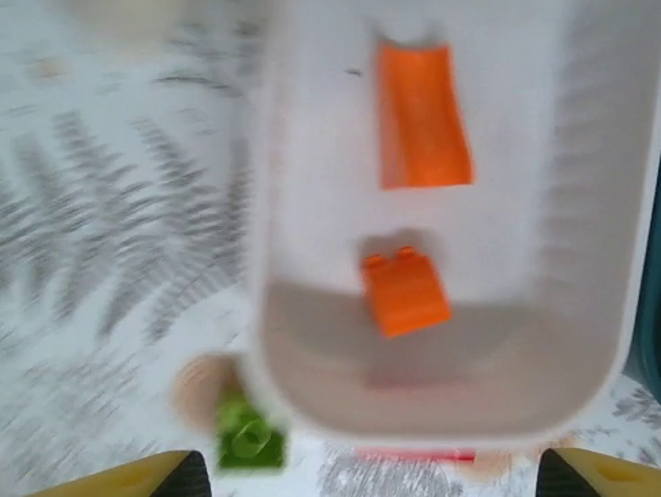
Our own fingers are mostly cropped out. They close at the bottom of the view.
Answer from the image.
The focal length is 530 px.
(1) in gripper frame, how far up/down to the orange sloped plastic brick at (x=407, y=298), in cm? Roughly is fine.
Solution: 4cm down
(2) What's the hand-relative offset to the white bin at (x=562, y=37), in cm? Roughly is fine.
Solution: 10cm right, 7cm up and 22cm forward
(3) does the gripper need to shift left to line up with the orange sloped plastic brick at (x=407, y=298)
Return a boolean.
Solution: false
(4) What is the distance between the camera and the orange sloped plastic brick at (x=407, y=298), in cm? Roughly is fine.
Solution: about 24cm
